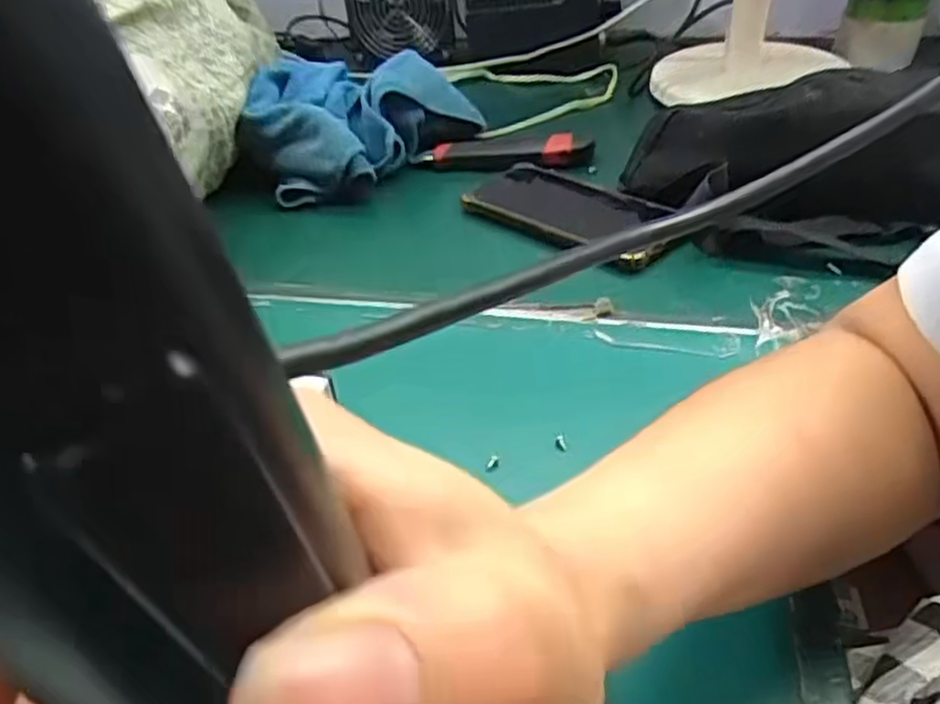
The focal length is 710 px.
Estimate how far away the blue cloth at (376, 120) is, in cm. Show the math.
Endpoints: (237, 128), (485, 128)
Actual span ≈ 21.9 cm
Apparent span = 485 − 237 = 248 px
Distance = focal length × actual span / apparent span = 710 × 21.9 / 248 = 62.7 cm
